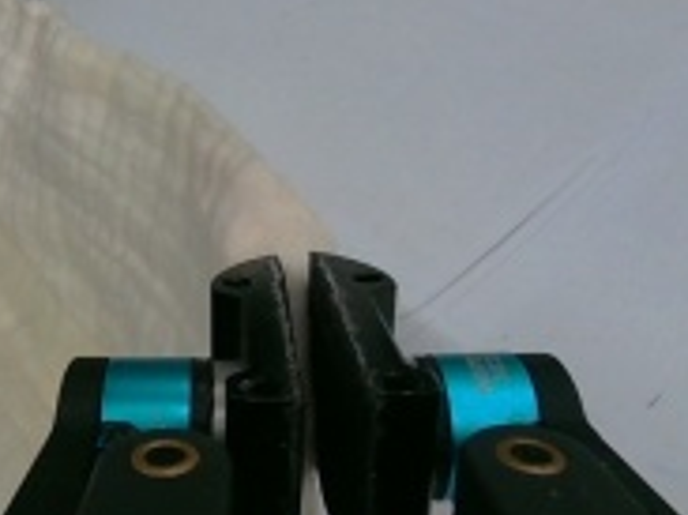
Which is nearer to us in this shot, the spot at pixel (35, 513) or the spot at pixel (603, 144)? The spot at pixel (35, 513).
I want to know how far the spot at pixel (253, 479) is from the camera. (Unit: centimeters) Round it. 8 cm.
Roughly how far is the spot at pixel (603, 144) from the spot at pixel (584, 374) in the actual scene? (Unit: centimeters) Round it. 8 cm.
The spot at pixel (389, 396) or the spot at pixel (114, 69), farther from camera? The spot at pixel (114, 69).
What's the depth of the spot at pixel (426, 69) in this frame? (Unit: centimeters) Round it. 30 cm.
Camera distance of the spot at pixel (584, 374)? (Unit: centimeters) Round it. 21 cm.
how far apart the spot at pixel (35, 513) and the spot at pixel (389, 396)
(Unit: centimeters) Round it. 3 cm.
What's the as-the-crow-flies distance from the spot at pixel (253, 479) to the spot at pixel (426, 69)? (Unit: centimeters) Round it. 24 cm.
